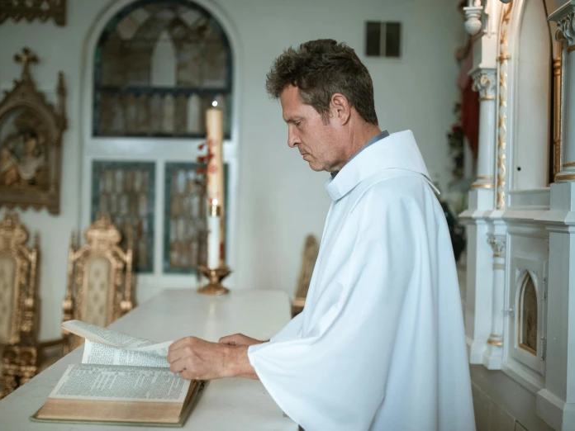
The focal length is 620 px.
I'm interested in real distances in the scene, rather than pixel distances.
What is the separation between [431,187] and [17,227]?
4.17m

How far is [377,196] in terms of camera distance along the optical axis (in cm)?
142

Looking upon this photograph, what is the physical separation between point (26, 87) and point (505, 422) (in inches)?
169

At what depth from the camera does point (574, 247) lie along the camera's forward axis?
204cm

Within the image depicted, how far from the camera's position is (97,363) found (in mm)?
1491

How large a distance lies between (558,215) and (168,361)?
141 cm

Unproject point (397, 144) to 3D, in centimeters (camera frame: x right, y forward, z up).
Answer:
(28, 157, 18)

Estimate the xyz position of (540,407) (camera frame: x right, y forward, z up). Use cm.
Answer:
(91, 222, -69)

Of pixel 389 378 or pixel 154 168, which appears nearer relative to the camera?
pixel 389 378

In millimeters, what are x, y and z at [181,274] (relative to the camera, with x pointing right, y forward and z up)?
(-900, 5207, -501)

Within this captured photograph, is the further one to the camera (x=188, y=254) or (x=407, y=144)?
(x=188, y=254)

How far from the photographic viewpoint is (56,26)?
508 cm

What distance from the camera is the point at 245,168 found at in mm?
5114

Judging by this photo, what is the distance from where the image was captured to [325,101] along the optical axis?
1581 mm

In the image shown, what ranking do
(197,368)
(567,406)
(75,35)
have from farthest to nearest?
1. (75,35)
2. (567,406)
3. (197,368)

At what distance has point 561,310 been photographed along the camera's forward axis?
2110 millimetres

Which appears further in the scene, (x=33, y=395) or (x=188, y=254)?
(x=188, y=254)

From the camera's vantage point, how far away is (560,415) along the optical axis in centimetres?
206

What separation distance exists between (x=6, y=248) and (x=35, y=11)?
6.39 ft

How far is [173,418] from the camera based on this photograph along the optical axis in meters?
1.27

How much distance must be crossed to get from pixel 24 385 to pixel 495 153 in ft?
7.42

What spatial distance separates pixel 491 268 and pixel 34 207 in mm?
3755

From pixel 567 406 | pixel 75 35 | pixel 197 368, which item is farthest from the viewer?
pixel 75 35
